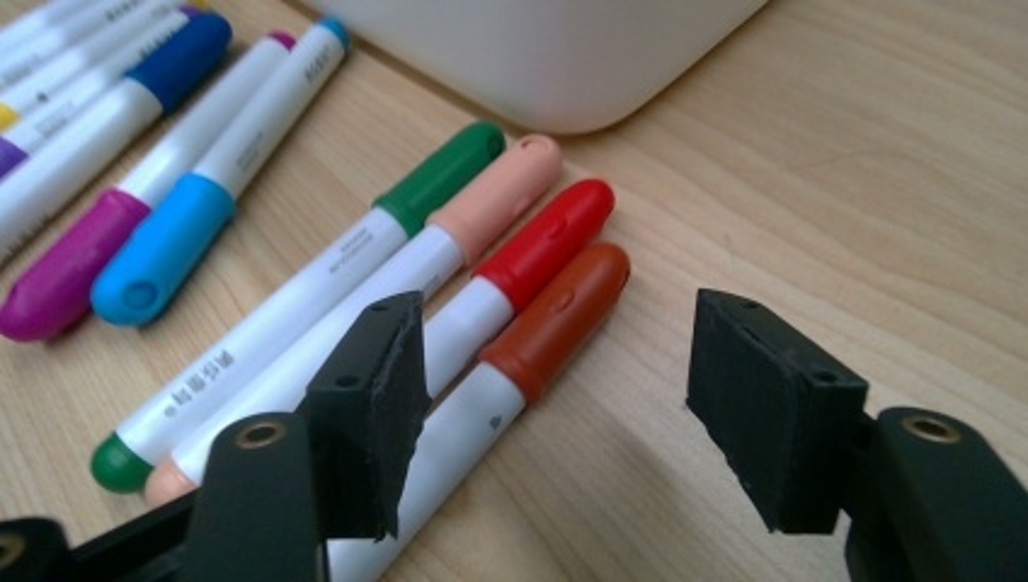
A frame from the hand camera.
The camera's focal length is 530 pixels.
the dark orange-red cap at column 529, row 352 width estimate (m): 0.015
depth at the green cap at column 440, row 175 (m): 0.151
distance from camera to the dark orange-red cap at column 529, row 352 (m): 0.120
the green cap at column 440, row 175 width (real) (m): 0.013
